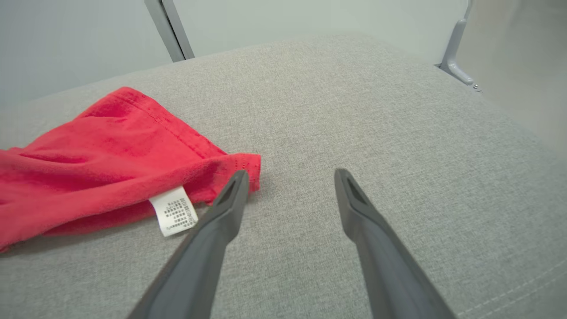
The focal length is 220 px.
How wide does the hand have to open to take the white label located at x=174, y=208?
Roughly 2.5 centimetres.
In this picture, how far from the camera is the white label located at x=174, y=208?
Depth: 15.9 centimetres.
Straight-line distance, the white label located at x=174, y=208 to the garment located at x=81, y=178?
Straight line: 9.1 centimetres.
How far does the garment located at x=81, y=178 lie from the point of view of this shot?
17.5 centimetres or so.
